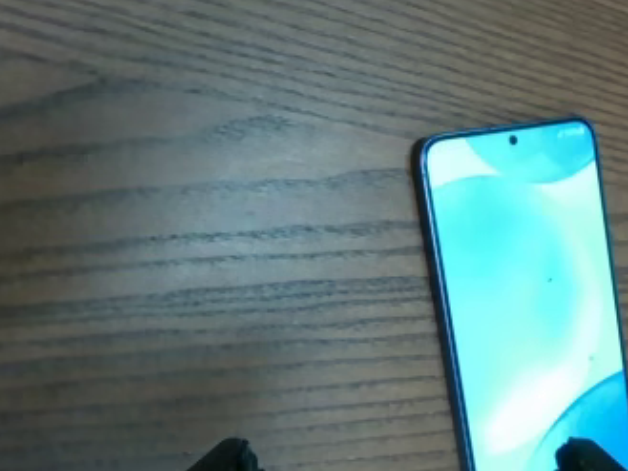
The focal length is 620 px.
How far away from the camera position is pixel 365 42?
8.43 inches

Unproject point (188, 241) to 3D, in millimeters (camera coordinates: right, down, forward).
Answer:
(-38, 2, 197)

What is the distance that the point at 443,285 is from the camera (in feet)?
0.699

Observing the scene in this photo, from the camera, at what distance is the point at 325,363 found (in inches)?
8.20

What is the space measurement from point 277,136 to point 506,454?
140 mm

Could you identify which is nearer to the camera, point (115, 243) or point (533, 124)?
point (115, 243)

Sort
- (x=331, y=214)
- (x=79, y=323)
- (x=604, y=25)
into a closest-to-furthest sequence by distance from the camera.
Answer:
(x=79, y=323) → (x=331, y=214) → (x=604, y=25)

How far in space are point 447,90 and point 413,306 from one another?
0.259 feet

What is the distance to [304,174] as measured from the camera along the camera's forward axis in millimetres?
208

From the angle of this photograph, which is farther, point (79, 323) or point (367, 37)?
point (367, 37)

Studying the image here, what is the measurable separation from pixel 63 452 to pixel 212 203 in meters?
0.085

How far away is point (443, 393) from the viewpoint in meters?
0.220

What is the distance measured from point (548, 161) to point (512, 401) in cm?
9.0

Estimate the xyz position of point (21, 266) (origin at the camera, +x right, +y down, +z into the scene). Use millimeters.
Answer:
(-81, 9, 185)

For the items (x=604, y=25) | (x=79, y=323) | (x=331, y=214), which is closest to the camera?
(x=79, y=323)

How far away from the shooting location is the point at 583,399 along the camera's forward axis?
226 mm

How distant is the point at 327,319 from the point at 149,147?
0.255 ft

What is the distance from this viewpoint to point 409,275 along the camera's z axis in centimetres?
21.7

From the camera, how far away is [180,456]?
19.5 cm

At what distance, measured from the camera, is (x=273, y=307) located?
8.04 inches

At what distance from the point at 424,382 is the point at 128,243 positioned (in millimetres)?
110

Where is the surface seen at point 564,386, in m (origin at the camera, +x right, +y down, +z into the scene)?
(0.095, 0.057, 0.224)

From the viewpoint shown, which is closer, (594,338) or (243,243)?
(243,243)
